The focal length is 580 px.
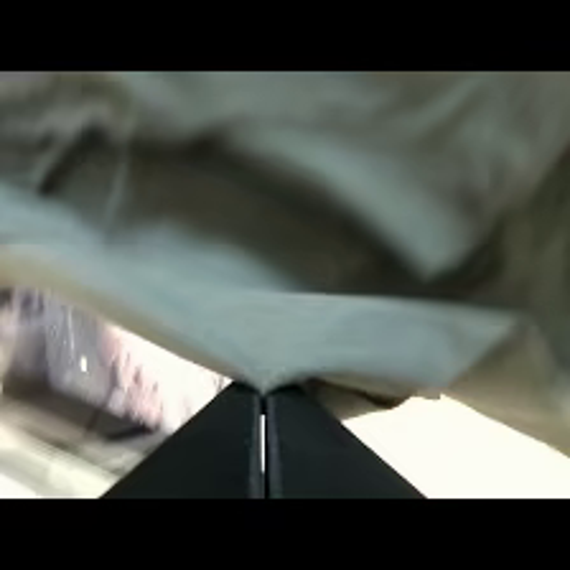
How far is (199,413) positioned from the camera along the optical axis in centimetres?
13.1

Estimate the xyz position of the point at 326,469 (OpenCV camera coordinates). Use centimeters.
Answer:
(1.4, 2.7, 10.5)

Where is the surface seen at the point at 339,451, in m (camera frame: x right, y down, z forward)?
(0.018, 0.026, 0.111)

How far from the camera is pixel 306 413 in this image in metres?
0.130

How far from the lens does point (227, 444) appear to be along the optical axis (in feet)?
0.375

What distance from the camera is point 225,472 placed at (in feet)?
0.340

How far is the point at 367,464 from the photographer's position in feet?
0.350

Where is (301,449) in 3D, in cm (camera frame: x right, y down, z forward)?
(1.1, 2.6, 11.4)

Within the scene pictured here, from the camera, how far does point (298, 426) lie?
12.4 centimetres

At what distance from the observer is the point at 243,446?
115mm

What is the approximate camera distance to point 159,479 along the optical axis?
0.329 feet

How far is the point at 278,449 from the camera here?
0.376 ft
